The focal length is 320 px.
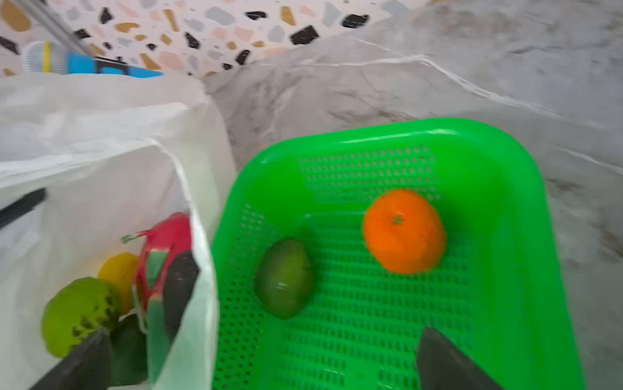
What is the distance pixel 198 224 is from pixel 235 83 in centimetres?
47.9

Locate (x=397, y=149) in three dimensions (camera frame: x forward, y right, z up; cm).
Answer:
(30.8, 7.7, 4.0)

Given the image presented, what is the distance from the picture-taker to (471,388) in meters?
0.081

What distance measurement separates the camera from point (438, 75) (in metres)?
0.434

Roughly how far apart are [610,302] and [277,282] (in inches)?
9.83

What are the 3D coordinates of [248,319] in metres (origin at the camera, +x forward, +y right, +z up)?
(0.333, -0.067, -0.118)

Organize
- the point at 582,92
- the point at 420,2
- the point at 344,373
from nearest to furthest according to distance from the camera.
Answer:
1. the point at 344,373
2. the point at 582,92
3. the point at 420,2

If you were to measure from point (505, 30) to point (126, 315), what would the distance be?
0.566 m

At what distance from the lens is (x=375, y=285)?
13.15 inches

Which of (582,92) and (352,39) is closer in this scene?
(582,92)

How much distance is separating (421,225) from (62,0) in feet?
2.671

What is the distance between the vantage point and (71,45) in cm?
65.9

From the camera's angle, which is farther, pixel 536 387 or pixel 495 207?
pixel 495 207

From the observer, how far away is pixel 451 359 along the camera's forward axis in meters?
0.088

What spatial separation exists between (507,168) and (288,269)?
0.194m

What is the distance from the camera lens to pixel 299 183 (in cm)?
37.5

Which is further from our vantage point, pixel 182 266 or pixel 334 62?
pixel 334 62

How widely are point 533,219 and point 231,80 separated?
1.890 feet

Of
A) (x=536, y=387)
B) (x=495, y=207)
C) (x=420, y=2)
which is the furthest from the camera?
(x=420, y=2)

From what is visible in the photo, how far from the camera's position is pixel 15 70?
1.898 ft

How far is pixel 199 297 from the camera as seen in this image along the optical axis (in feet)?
0.822

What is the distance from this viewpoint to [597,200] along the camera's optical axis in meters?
0.305

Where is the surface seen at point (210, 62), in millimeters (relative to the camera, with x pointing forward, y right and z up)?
(691, -236, 286)
